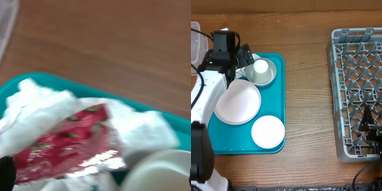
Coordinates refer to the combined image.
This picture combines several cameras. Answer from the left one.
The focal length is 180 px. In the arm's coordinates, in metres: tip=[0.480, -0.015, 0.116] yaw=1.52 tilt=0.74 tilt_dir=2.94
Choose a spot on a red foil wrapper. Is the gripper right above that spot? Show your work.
Red foil wrapper: at (64, 142)
Going straight down, the gripper lands at: (91, 161)
Error right in the picture ≈ -0.025 m
Error up in the picture ≈ 0.017 m
Picture right, in the arm's axes = (cos(yaw), sin(yaw)) = (cos(1.52), sin(1.52)) = (0.051, 0.999)
Picture up, in the arm's axes = (-sin(yaw), cos(yaw)) = (-0.999, 0.051)
Move = error right * picture right + error up * picture up = -0.025 * (0.051, 0.999) + 0.017 * (-0.999, 0.051) = (-0.018, -0.024) m
New position = tip + move = (0.480, -0.015) + (-0.018, -0.024) = (0.462, -0.039) m
Distance to move = sqrt((-0.018)^2 + (-0.024)^2) = 0.030 m
Lined up (within 0.02 m)? 0.030 >= 0.02, so no
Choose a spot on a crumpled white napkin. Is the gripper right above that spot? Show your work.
Crumpled white napkin: at (44, 110)
Going straight down, the gripper lands at: (91, 161)
Error right in the picture ≈ -0.052 m
Error up in the picture ≈ 0.052 m
Picture right, in the arm's axes = (cos(yaw), sin(yaw)) = (cos(1.52), sin(1.52)) = (0.051, 0.999)
Picture up, in the arm's axes = (-sin(yaw), cos(yaw)) = (-0.999, 0.051)
Move = error right * picture right + error up * picture up = -0.052 * (0.051, 0.999) + 0.052 * (-0.999, 0.051) = (-0.055, -0.049) m
New position = tip + move = (0.480, -0.015) + (-0.055, -0.049) = (0.425, -0.064) m
Distance to move = sqrt((-0.055)^2 + (-0.049)^2) = 0.074 m
Lined up (within 0.02 m)? 0.074 >= 0.02, so no
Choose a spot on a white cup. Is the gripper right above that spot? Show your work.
White cup: at (163, 178)
Going straight down, the gripper lands at: (91, 161)
Error right in the picture ≈ 0.064 m
Error up in the picture ≈ -0.015 m
Picture right, in the arm's axes = (cos(yaw), sin(yaw)) = (cos(1.52), sin(1.52)) = (0.051, 0.999)
Picture up, in the arm's axes = (-sin(yaw), cos(yaw)) = (-0.999, 0.051)
Move = error right * picture right + error up * picture up = 0.064 * (0.051, 0.999) + (-0.015) * (-0.999, 0.051) = (0.018, 0.063) m
New position = tip + move = (0.480, -0.015) + (0.018, 0.063) = (0.498, 0.048) m
Distance to move = sqrt(0.018^2 + 0.063^2) = 0.066 m
Lined up (within 0.02 m)? 0.066 >= 0.02, so no
